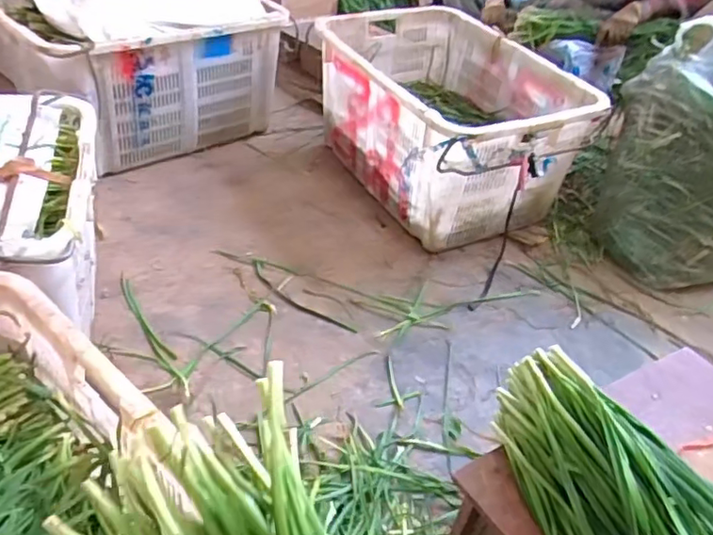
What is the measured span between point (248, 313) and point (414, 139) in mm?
530

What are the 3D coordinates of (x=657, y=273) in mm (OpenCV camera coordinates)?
(712, 14, 1436)

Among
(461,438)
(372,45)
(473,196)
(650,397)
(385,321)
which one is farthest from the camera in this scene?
(372,45)

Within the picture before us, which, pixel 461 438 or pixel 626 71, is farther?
pixel 626 71

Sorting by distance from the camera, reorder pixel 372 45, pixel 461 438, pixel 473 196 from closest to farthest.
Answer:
pixel 461 438 → pixel 473 196 → pixel 372 45

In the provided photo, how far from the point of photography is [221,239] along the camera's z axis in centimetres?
144.0

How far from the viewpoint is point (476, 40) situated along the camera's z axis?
1702 mm

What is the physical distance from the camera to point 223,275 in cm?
134.3

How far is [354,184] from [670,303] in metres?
0.843

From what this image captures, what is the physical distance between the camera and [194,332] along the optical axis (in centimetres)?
120.3

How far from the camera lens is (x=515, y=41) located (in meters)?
1.627

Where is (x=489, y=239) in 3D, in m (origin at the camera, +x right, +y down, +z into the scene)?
(0.326, -0.068, 1.487)

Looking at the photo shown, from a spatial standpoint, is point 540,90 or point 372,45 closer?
point 540,90

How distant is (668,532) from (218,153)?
1466 mm

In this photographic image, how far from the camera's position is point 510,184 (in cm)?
139.2

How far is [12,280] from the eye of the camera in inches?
29.38

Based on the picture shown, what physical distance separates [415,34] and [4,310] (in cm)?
142.5

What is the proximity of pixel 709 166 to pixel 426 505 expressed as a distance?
93.8 centimetres

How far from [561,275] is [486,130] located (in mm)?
425

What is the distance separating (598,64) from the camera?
5.649 feet

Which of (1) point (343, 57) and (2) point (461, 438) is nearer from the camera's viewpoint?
(2) point (461, 438)

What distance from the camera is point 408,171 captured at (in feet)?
4.688

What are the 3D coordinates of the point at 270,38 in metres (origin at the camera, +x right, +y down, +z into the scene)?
(-0.238, -0.636, 1.674)
